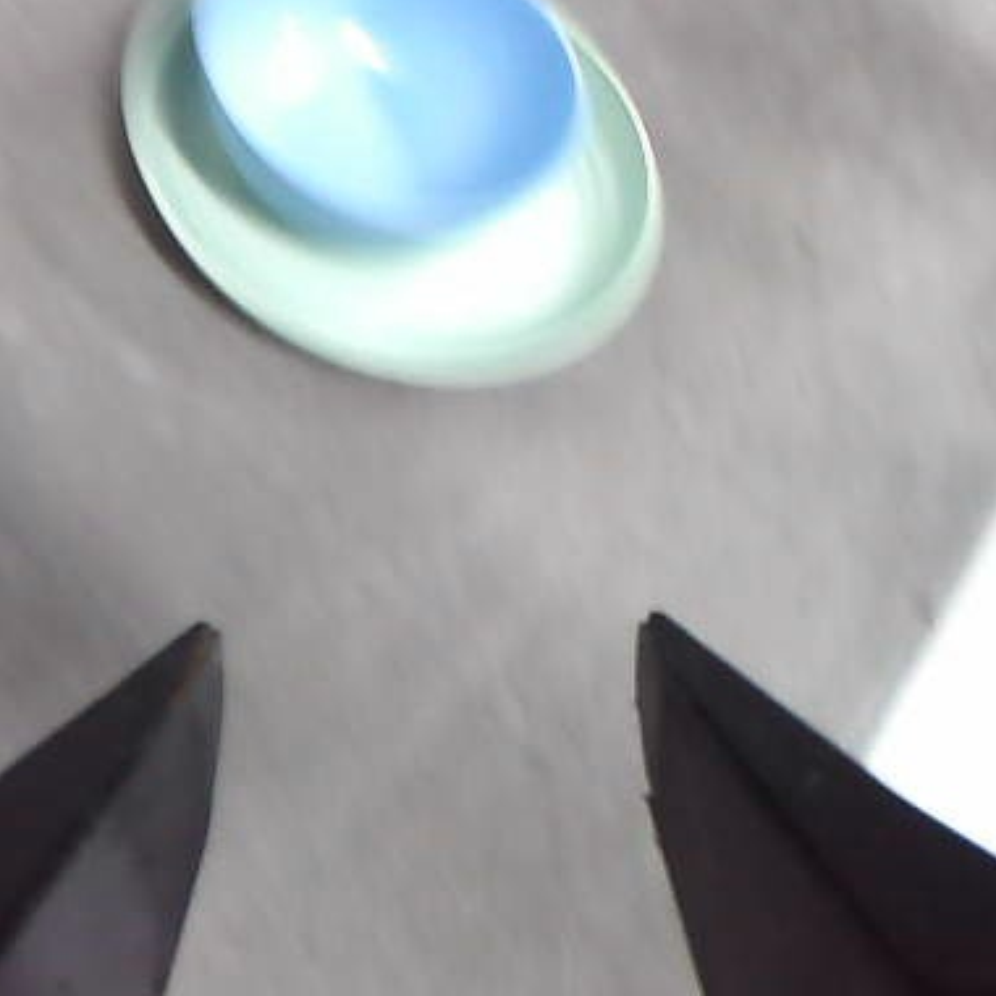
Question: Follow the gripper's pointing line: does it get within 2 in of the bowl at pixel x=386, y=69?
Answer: Yes

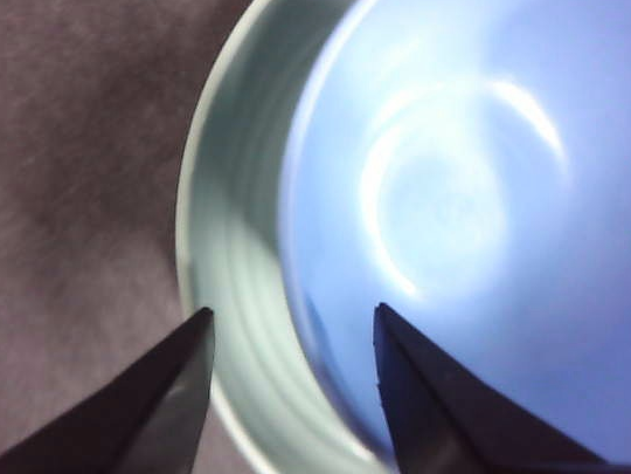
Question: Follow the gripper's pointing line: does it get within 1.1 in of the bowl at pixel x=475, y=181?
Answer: No

